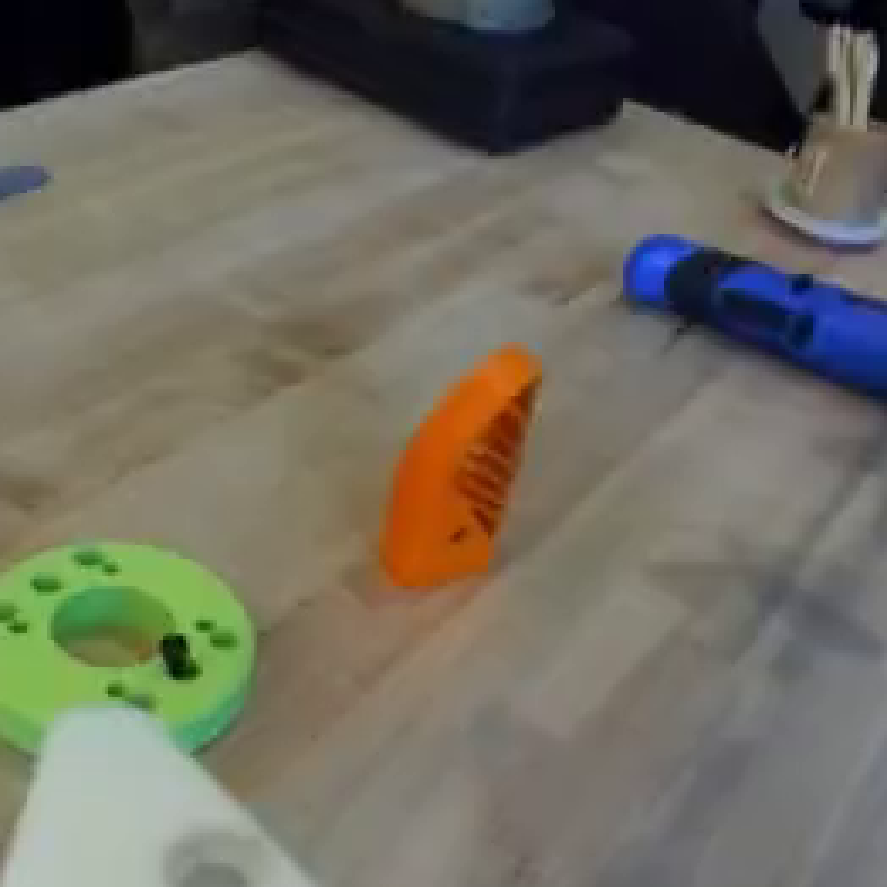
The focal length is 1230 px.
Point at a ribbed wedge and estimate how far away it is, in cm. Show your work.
Pixel: (462, 472)
Opposite edges: (420, 586), (495, 350)
Span in pixels = √((495 - 420)² + (586 - 350)²) = 248 px
True span ≈ 9.0 cm
Distance = focal length × true span / span in pixels = 1230 × 9.0 / 248 = 44.6 cm
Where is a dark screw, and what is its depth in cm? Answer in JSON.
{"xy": [184, 655], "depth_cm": 37.6}
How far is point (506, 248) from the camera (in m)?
0.711
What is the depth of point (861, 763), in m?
0.418
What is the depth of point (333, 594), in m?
0.444
